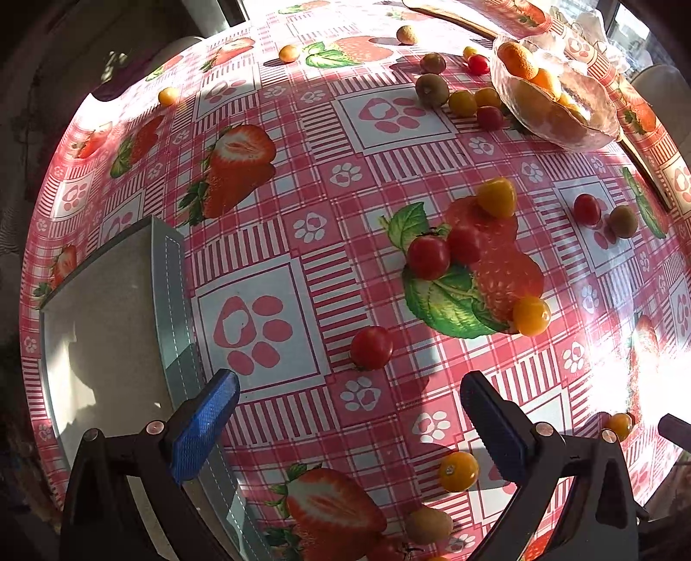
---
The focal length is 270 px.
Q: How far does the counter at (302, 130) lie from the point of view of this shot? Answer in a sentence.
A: It's 16.6cm away.
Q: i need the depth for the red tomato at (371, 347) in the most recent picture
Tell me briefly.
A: 11.8cm from the camera.
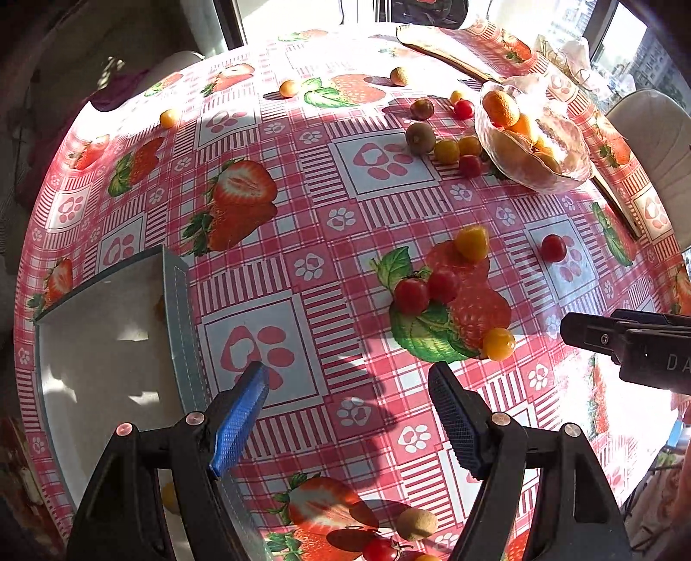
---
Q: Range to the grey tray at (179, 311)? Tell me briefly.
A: Maybe 14.4cm.
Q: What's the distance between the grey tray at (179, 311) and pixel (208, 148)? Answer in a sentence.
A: The distance is about 17.3cm.
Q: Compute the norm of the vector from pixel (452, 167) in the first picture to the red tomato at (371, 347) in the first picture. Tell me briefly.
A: About 12.3cm.
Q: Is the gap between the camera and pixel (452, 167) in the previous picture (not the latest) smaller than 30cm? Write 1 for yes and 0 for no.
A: 1
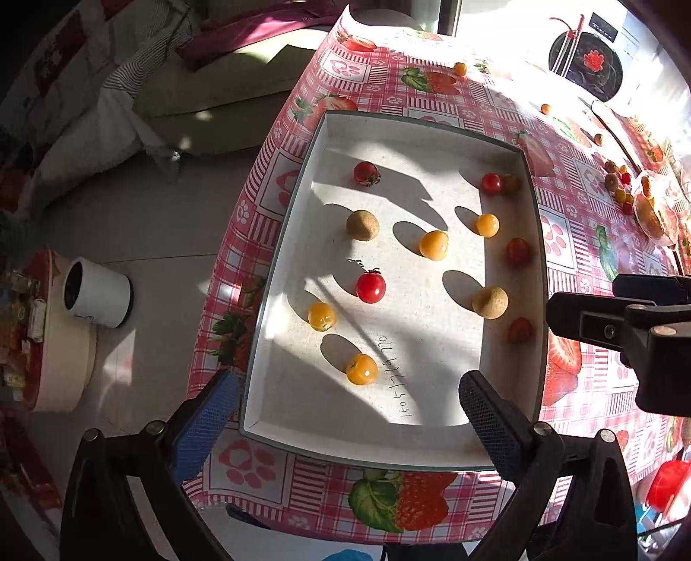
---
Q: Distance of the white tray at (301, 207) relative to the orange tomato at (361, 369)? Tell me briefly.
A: Around 14.2cm.
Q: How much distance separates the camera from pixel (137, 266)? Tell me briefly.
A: 89.6cm.
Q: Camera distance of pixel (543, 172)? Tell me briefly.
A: 23.7cm.
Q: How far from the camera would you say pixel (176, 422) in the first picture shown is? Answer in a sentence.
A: That's 6.7cm.
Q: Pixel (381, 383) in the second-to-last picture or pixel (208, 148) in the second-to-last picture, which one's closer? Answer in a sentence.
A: It's pixel (381, 383) in the second-to-last picture.
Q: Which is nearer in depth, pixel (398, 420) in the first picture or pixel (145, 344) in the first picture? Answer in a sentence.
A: Pretty sure it's pixel (398, 420) in the first picture.
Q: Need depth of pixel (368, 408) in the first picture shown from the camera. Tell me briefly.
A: About 12.7cm from the camera.
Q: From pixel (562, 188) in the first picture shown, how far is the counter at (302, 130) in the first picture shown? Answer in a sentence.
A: It's about 19.7cm.
